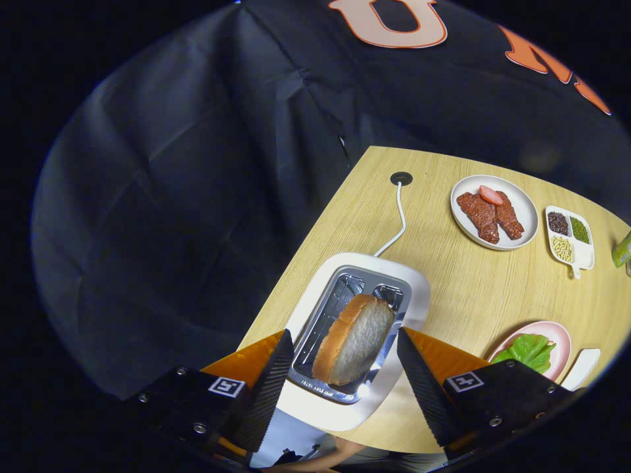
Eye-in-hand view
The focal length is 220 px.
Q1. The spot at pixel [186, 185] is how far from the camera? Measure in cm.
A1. About 56.6 cm.

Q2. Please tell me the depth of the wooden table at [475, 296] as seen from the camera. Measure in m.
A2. Estimated at 0.274 m.

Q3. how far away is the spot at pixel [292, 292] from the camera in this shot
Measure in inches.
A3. 16.7 in from the camera.

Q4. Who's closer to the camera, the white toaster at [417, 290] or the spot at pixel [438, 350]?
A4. The nearer one is the spot at pixel [438, 350].

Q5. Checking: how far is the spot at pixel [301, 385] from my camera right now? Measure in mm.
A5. About 157 mm.

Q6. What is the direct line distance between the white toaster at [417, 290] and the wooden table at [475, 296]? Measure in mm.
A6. Close to 208 mm.

